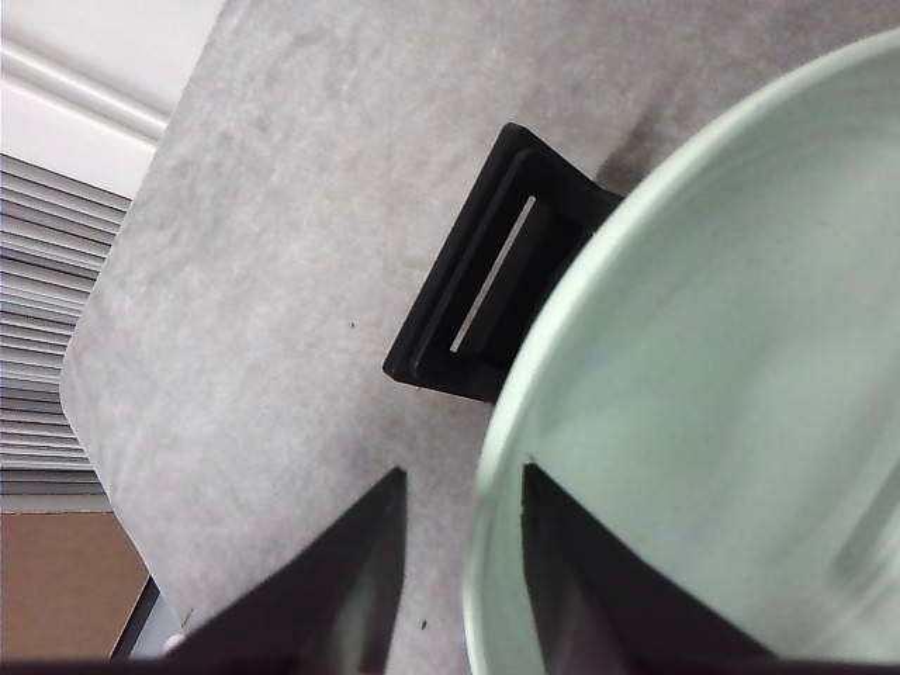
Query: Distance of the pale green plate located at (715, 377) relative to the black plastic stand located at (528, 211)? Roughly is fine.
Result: Looks like 5 inches.
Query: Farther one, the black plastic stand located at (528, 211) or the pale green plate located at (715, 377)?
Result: The black plastic stand is the more distant one.
